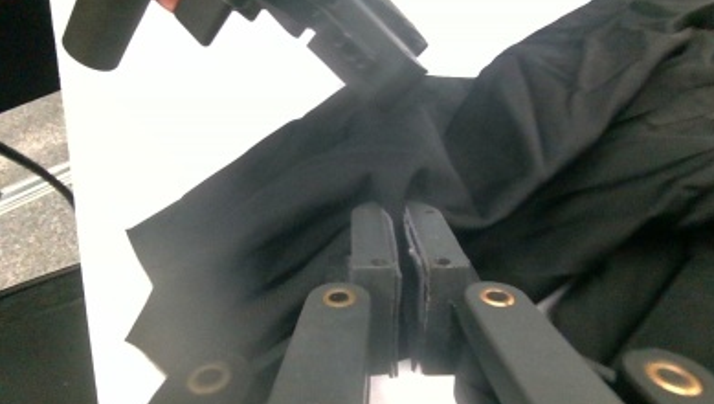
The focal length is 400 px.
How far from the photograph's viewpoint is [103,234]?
168 millimetres

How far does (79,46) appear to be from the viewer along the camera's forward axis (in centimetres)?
16.8

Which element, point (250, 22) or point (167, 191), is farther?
point (250, 22)

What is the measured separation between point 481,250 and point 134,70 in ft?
0.76

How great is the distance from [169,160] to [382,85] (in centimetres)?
11.7

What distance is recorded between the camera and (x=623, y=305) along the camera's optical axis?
13.1cm

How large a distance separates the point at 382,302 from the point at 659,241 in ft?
0.43

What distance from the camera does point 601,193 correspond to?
156mm

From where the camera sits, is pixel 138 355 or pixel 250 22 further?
pixel 250 22

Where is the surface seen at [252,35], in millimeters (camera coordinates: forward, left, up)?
(262, 68, 109)

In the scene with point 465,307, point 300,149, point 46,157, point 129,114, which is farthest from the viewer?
point 46,157

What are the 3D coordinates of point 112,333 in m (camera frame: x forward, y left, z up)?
(0.138, 0.086, -0.046)

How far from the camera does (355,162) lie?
0.506ft

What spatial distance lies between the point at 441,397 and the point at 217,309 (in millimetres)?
79

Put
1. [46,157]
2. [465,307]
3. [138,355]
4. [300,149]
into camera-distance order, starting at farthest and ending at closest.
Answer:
[46,157] → [300,149] → [138,355] → [465,307]

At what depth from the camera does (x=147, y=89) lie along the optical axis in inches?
9.21

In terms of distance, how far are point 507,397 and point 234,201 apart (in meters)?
0.13

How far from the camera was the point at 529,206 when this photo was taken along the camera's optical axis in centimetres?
15.6

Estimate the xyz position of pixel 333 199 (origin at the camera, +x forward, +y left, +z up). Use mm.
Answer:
(144, 9, 1)

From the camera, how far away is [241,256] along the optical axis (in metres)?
0.14

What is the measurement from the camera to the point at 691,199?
14.7 cm

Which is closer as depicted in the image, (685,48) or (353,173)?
(353,173)

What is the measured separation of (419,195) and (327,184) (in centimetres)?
3.4
